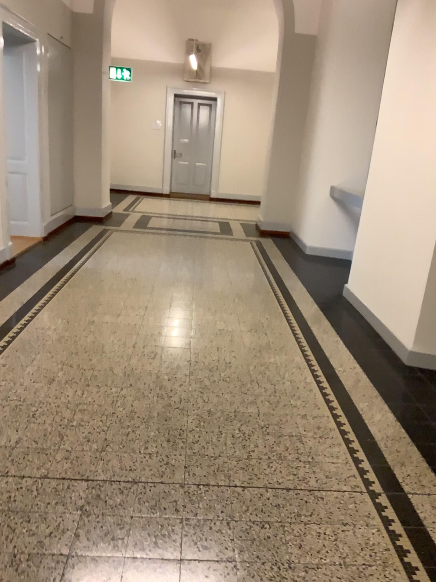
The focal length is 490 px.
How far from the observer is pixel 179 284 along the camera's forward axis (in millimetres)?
4879

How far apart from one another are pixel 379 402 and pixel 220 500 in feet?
4.32

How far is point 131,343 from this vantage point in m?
3.46

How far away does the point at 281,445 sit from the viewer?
96.8 inches

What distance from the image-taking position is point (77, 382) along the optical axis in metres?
2.88

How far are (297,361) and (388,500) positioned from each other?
54.0 inches

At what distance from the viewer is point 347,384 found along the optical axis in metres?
3.13

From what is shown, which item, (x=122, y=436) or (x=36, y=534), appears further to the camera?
(x=122, y=436)

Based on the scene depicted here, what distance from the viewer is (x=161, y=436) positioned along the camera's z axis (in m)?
2.44

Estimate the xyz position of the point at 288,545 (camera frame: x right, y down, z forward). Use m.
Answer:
(0.26, 0.97, 1.85)

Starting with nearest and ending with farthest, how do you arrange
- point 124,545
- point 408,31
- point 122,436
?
1. point 124,545
2. point 122,436
3. point 408,31

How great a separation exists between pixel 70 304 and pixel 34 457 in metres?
2.02

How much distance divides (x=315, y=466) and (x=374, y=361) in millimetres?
1361

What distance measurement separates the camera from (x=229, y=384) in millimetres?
3027

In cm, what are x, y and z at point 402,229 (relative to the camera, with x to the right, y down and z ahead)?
(142, -46, 376)

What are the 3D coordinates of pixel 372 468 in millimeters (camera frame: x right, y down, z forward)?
(736, 858, 2328)

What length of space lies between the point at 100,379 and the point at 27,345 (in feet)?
2.33

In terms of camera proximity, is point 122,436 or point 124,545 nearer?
point 124,545

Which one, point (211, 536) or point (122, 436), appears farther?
point (122, 436)

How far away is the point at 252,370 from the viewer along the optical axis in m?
3.23

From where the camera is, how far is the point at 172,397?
2.81 meters

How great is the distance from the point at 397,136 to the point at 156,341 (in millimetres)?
2489

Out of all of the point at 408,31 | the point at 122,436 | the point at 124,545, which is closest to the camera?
the point at 124,545
